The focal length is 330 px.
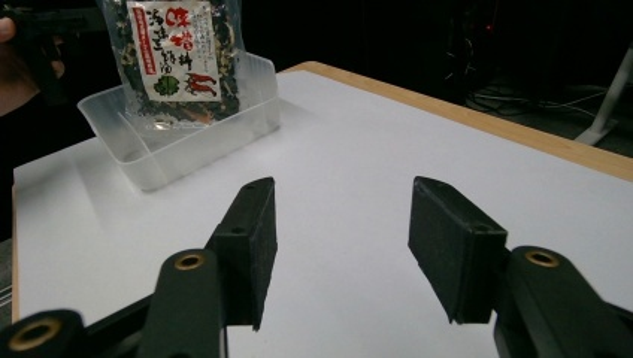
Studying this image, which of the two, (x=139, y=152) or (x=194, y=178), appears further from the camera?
(x=139, y=152)

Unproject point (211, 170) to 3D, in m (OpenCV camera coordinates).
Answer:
(-0.131, -0.012, 0.410)

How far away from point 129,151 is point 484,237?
1.608 ft

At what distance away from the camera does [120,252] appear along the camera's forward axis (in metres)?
0.32

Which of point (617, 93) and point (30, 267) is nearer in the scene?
point (30, 267)

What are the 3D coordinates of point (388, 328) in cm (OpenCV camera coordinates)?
(5.2, 10.6, 22.9)

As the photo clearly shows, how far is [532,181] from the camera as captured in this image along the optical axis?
0.32m

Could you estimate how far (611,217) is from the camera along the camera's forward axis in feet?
0.92

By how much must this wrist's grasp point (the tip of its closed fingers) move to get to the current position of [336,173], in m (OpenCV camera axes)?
(0.016, -0.015, 0.263)

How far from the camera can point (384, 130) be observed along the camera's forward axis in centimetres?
43.3

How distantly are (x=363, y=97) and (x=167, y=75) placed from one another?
11.21 inches

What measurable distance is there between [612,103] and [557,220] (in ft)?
4.65

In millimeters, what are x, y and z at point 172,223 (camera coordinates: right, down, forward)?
(-152, 46, 344)

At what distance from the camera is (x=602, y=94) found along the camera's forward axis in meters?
1.59

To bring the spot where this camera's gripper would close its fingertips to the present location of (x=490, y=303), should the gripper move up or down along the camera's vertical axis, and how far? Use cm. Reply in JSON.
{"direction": "down", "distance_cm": 2.0}

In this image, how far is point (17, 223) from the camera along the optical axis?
0.38 meters

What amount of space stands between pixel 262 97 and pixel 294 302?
30.9 centimetres

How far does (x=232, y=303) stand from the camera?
0.07m

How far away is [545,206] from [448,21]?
4.556ft

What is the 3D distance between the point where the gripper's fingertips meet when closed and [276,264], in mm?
190

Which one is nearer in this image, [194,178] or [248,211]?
[248,211]

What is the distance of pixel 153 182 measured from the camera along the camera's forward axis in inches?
15.20

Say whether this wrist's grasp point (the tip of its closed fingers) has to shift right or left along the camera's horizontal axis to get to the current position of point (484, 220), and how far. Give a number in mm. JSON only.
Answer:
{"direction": "right", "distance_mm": 29}

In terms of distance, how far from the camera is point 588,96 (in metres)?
1.59

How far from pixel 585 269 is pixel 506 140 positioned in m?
0.18

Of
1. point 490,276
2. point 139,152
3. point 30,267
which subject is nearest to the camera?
point 490,276

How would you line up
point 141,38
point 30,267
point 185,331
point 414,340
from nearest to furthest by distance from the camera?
point 185,331 < point 414,340 < point 30,267 < point 141,38
